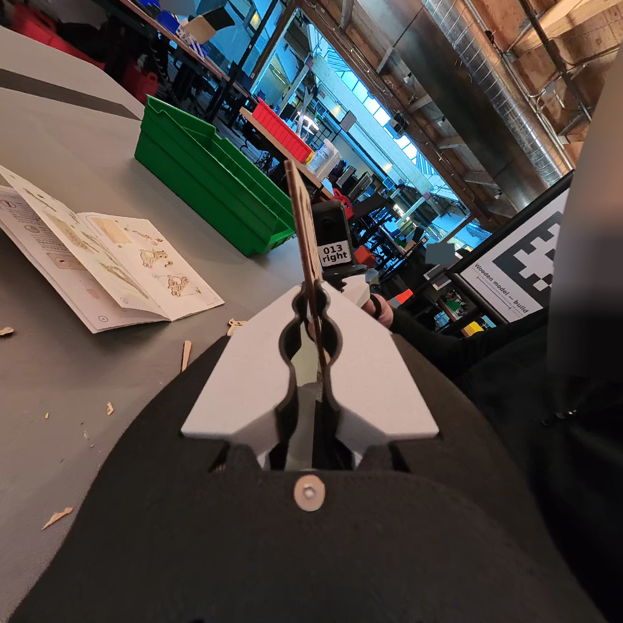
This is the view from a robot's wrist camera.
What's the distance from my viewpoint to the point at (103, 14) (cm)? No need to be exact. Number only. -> 216
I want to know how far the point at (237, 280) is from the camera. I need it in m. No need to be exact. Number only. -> 0.43
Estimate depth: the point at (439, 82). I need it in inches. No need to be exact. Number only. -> 133
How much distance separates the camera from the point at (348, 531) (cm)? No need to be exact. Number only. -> 4
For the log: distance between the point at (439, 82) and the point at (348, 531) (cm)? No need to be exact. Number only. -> 478
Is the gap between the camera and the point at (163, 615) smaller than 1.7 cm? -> no
